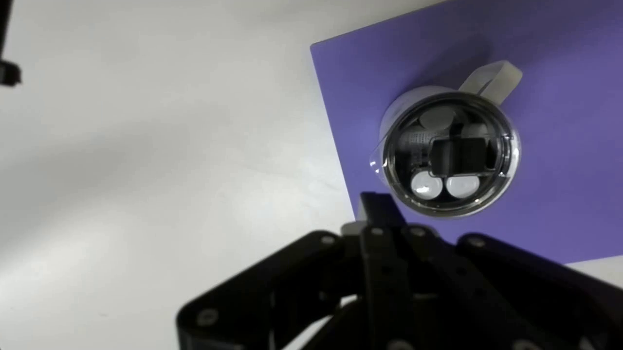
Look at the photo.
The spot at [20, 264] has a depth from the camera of 446mm.
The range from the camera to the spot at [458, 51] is 306mm.
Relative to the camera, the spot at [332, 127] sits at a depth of 341mm.
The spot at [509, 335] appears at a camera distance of 72mm.
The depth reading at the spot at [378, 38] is 312mm.
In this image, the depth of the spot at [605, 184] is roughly 319mm.
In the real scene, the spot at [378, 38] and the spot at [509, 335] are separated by 285mm, point to point.
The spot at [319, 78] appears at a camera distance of 329mm.
